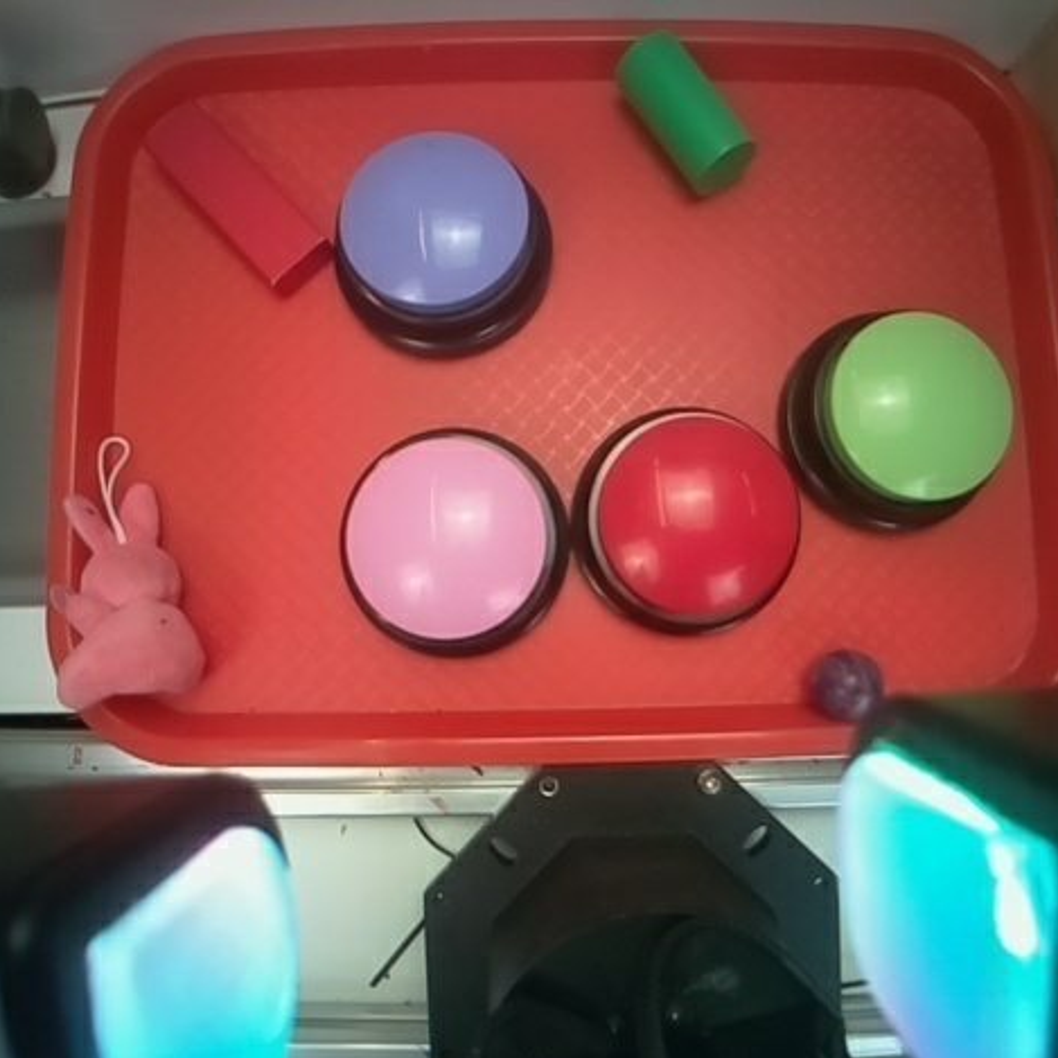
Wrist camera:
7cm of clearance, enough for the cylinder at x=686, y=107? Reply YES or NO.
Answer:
YES
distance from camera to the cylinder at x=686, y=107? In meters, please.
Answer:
It's about 0.28m away.
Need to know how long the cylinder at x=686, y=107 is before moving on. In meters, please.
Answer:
0.07m, roughly.
